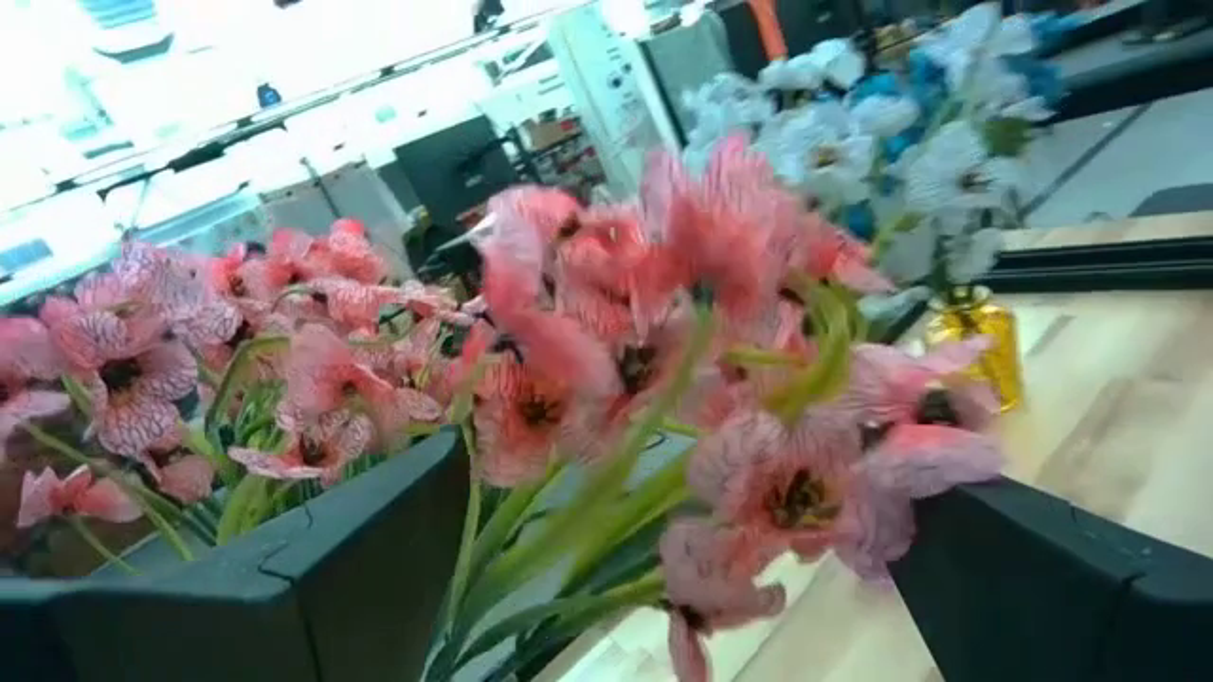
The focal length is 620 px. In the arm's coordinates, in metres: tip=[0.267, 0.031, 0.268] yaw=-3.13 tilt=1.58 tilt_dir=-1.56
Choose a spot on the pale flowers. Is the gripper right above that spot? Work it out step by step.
Pale flowers: at (832, 131)
Where the gripper would land: below the picture
Error right in the picture ~ 0.087 m
Error up in the picture ~ 0.148 m
Picture right, in the arm's axes = (cos(yaw), sin(yaw)) = (cos(-3.13), sin(-3.13)) = (-1.000, -0.012)
Picture up, in the arm's axes = (-sin(yaw), cos(yaw)) = (0.012, -1.000)
Move = error right * picture right + error up * picture up = 0.087 * (-1.000, -0.012) + 0.148 * (0.012, -1.000) = (-0.085, -0.149) m
Target = tip + move = (0.267, 0.031) + (-0.085, -0.149) = (0.182, -0.118) m
Distance to move = sqrt((-0.085)**2 + (-0.149)**2) = 0.172 m
Lined up (within 0.02 m)? 0.172 >= 0.02, so no
